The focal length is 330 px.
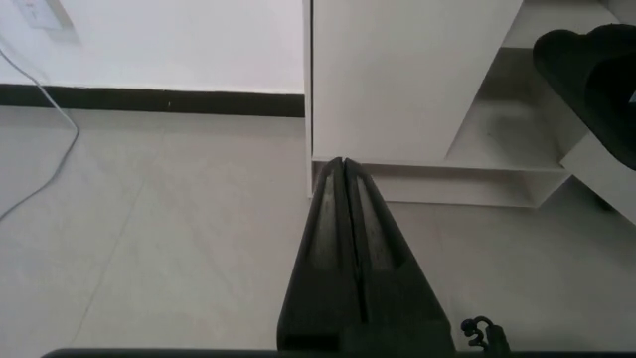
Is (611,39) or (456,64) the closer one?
(611,39)

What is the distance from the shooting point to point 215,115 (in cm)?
92.8

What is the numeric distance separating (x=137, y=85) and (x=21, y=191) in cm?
37.8

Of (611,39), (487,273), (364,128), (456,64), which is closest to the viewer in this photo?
(611,39)

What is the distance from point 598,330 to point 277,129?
0.839 meters

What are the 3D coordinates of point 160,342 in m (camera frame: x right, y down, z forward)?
(-0.277, 0.286, 0.583)

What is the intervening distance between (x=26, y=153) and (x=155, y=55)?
17.03 inches

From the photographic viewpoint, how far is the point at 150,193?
30.75 inches

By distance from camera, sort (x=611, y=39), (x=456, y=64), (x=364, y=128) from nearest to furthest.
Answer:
(x=611, y=39) → (x=456, y=64) → (x=364, y=128)

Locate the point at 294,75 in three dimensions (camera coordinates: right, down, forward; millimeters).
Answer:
(-50, -282, 837)

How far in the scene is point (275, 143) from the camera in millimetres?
877

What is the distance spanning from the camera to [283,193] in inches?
31.11

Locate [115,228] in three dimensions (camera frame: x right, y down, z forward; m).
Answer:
(-0.446, 0.099, 0.727)

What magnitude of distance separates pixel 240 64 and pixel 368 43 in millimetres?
456

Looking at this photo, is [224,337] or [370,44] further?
[224,337]

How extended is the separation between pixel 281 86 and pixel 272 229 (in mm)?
387

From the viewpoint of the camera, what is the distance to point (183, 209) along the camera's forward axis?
2.487 feet

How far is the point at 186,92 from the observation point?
0.882 m

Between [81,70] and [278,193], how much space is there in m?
0.615

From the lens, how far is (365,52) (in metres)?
0.469

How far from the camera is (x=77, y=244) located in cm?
70.5

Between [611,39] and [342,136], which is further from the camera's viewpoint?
[342,136]

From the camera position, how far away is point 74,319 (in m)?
0.619
